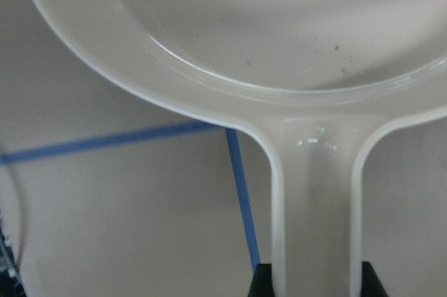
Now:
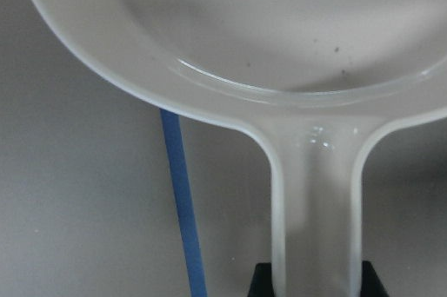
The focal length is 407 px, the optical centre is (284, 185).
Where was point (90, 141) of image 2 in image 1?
out of view
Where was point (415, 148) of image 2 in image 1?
out of view
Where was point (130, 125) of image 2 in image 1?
out of view
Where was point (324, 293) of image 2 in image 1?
moved
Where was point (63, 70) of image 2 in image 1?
out of view
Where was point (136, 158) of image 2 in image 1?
out of view
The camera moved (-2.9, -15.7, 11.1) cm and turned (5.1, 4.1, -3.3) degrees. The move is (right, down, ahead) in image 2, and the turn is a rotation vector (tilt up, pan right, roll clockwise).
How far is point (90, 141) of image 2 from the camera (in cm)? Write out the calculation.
In image 1: out of view, so can't triangulate
Estimated depth ≈ 23.5 cm
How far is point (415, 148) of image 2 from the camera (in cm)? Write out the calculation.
In image 1: out of view, so can't triangulate
Estimated depth ≈ 24.0 cm
